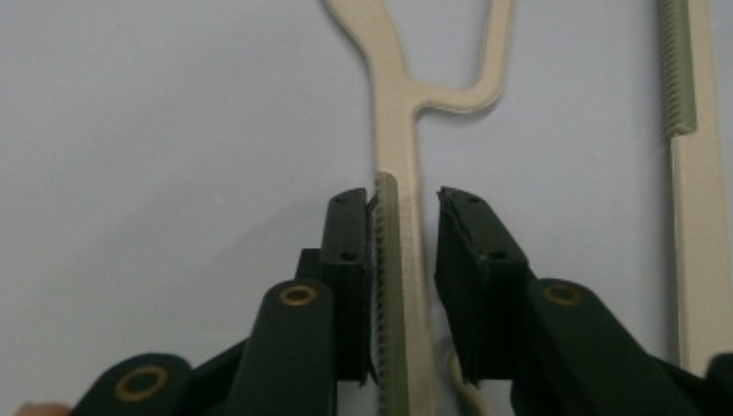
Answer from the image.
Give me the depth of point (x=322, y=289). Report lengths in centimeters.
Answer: 6.6 centimeters
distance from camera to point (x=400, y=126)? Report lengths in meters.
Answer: 0.117 meters
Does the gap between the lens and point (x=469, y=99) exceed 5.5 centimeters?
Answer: yes
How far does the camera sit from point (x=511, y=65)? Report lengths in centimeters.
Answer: 12.9 centimeters
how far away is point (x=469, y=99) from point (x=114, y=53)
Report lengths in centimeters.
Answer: 10.5 centimeters
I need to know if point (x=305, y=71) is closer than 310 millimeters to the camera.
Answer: yes
